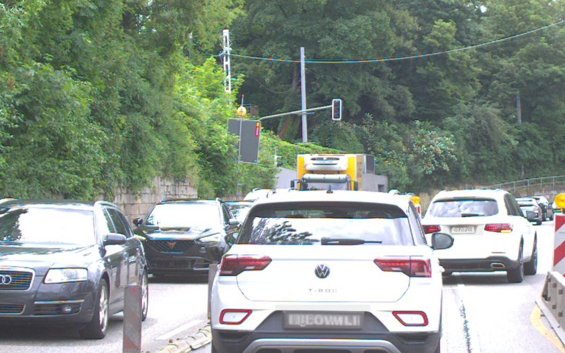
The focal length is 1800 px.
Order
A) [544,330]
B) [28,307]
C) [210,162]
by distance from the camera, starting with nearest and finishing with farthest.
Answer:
[28,307] → [544,330] → [210,162]

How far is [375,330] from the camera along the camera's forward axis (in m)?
12.8

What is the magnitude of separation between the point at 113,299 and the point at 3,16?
13384 mm

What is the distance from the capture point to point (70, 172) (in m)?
36.4

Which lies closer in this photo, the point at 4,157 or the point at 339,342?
the point at 339,342

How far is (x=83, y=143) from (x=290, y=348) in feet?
78.9

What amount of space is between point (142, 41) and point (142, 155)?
369 centimetres

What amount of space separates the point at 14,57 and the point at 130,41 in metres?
17.9

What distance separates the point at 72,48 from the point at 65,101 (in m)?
2.75

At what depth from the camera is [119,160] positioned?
42.7 m

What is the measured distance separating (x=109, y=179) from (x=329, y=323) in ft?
96.9

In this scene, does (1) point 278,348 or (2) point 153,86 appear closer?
(1) point 278,348

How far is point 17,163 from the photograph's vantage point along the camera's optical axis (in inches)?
1159

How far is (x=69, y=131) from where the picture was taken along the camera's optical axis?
115 ft

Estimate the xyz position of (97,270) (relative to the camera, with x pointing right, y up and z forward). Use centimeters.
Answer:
(-190, -97, 1848)

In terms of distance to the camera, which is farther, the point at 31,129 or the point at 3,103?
the point at 31,129

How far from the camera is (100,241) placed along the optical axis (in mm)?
20260

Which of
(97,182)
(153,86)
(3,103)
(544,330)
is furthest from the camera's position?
(153,86)

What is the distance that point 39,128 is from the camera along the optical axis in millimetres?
31783

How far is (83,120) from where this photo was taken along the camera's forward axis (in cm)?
3630

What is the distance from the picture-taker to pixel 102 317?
18249 millimetres

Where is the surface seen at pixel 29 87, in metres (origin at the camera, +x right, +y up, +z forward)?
(-4.18, 1.45, 29.71)

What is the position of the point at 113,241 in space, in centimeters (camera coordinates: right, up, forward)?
(-193, -73, 2046)
